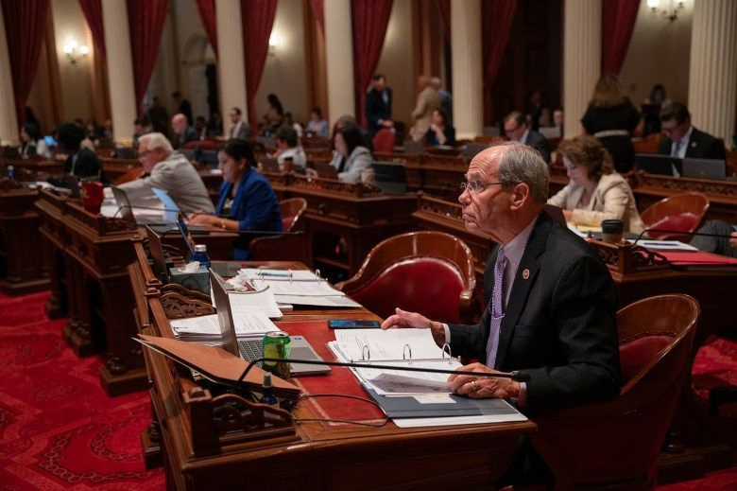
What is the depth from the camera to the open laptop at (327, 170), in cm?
606.6
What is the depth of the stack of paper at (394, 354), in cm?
195.1
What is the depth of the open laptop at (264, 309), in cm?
185.0
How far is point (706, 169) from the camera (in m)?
4.91
